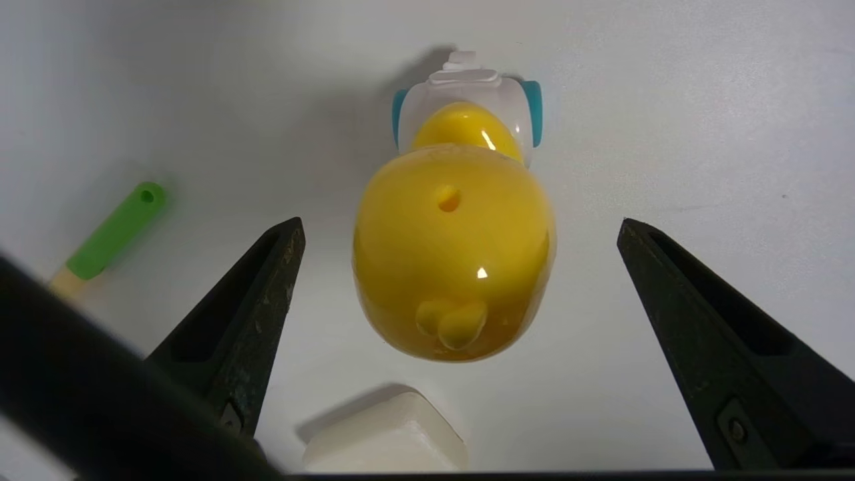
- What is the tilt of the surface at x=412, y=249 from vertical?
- 55°.
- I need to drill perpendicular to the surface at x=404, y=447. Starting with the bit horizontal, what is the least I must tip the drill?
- 87°.
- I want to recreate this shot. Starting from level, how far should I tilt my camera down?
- 65°.
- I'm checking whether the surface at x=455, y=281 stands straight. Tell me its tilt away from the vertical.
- 70°.
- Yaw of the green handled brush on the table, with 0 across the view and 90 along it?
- 38°.
